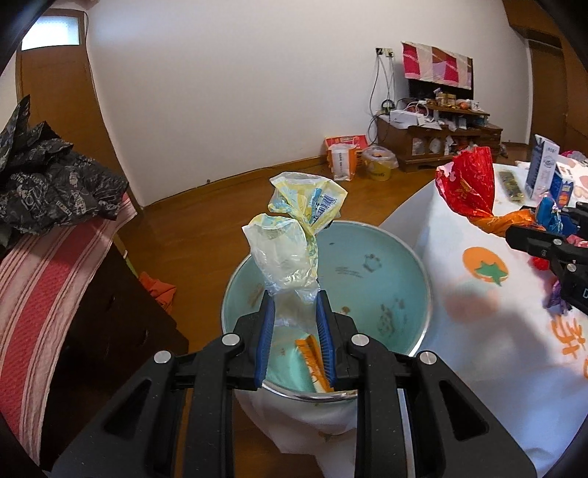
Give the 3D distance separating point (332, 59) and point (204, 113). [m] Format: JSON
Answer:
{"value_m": 1.13}
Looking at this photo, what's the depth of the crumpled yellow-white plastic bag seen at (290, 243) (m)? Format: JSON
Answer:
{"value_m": 0.14}
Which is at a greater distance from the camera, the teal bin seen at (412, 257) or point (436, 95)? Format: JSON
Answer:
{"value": "point (436, 95)"}
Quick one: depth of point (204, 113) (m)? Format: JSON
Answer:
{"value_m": 1.52}
